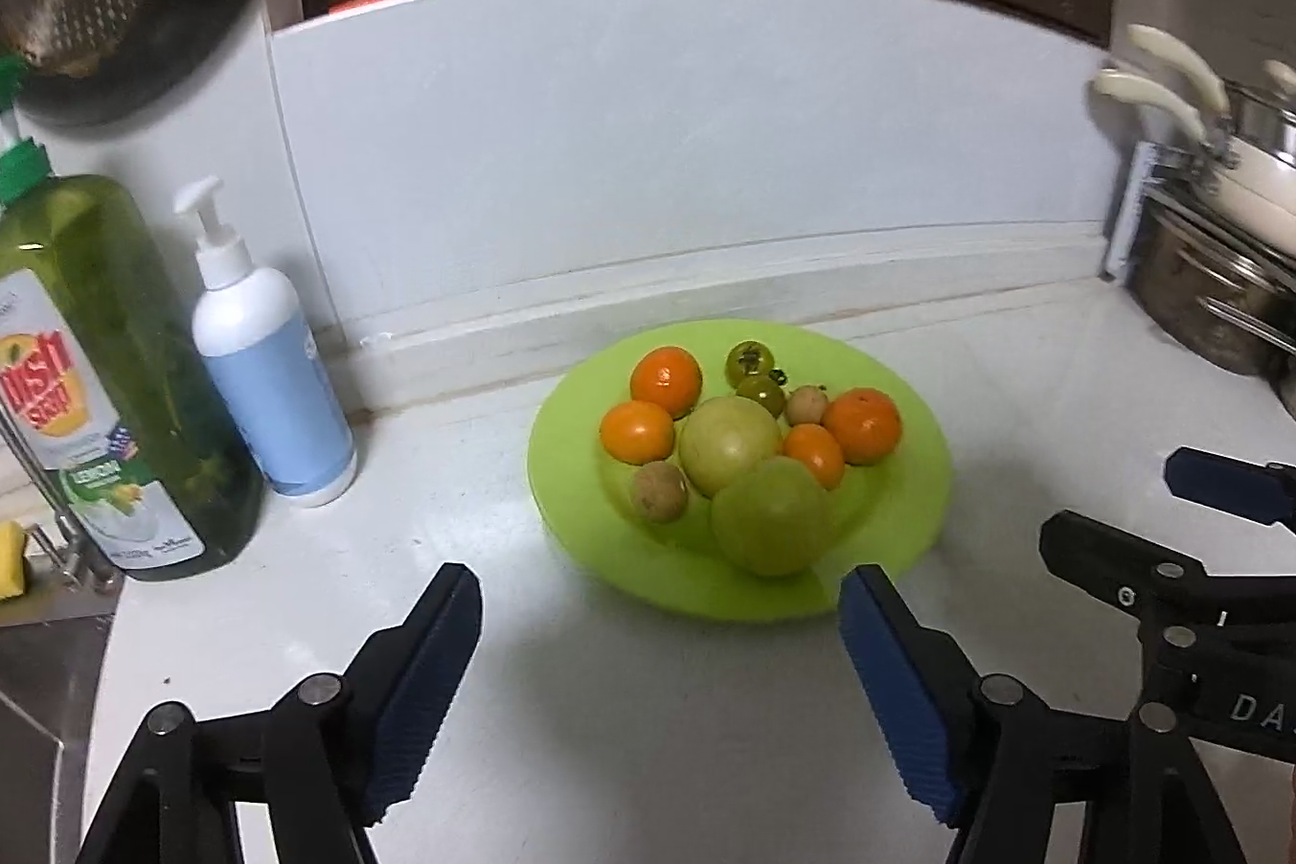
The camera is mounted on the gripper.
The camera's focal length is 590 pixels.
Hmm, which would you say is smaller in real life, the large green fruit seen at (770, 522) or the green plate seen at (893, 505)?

The large green fruit.

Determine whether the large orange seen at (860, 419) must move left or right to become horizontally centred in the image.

Left.

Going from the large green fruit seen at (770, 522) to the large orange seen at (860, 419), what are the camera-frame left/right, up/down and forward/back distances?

Right: 5.8 centimeters, up: 4.0 centimeters, forward: 6.0 centimeters.

